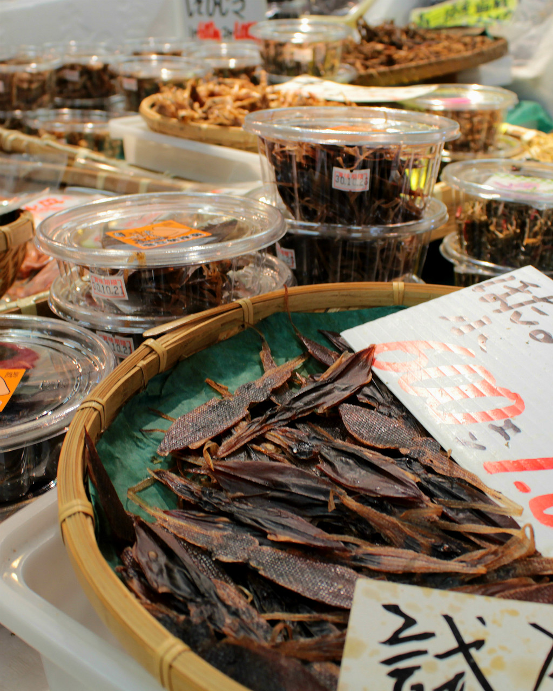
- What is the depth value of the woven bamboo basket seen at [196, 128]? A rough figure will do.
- The woven bamboo basket seen at [196, 128] sits about 26 in away.
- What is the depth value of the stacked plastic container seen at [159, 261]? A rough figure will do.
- The stacked plastic container seen at [159, 261] sits about 17 in away.
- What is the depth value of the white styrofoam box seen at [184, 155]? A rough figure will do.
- The white styrofoam box seen at [184, 155] sits about 26 in away.
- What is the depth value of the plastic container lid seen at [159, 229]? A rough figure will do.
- The plastic container lid seen at [159, 229] sits about 18 in away.
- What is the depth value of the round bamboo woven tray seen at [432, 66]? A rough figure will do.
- The round bamboo woven tray seen at [432, 66] sits about 31 in away.
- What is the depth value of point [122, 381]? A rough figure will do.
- Point [122, 381] sits about 15 in away.
